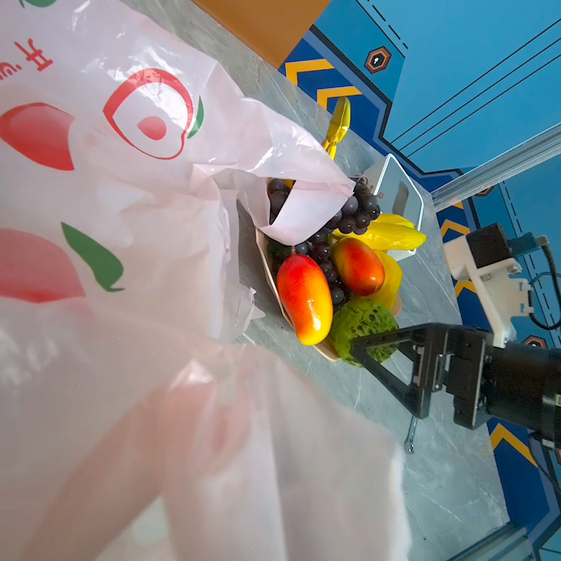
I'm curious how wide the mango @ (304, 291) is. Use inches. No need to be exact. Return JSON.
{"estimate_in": 2}
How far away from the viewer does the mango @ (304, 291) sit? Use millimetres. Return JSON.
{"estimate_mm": 294}
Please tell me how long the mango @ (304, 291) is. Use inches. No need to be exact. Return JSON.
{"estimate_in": 3}
